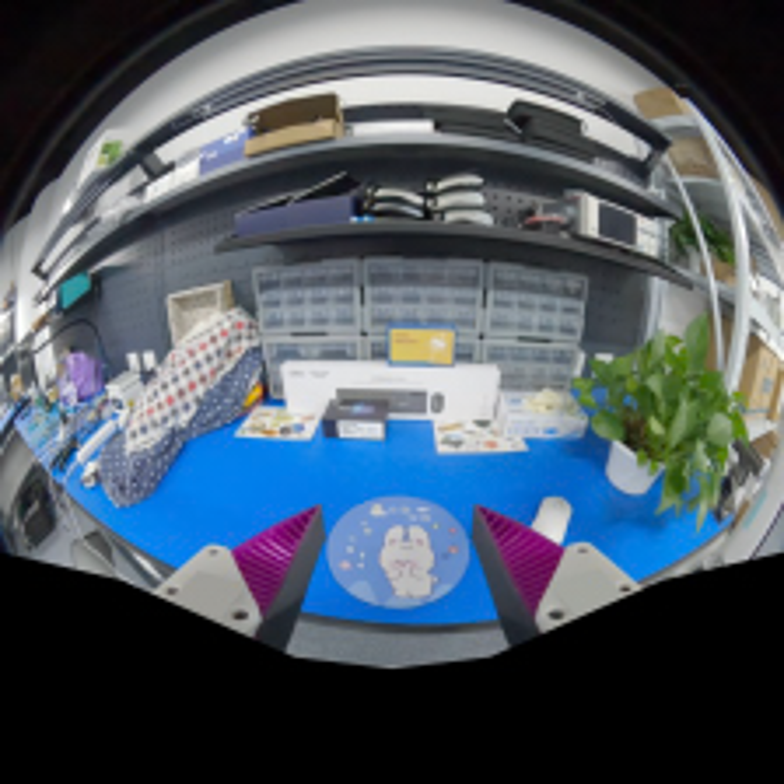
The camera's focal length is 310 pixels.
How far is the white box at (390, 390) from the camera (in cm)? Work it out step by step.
True size ≈ 52.1 cm
Edge pixels: (284, 387), (494, 393)
Size in pixels = √((494 - 284)² + (393 - 387)²) = 210 px
Depth = focal length × true size / size in pixels = 310 × 52.1 / 210 = 76.9 cm
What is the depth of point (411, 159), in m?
0.658
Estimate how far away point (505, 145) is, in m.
0.472
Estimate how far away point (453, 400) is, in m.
0.723
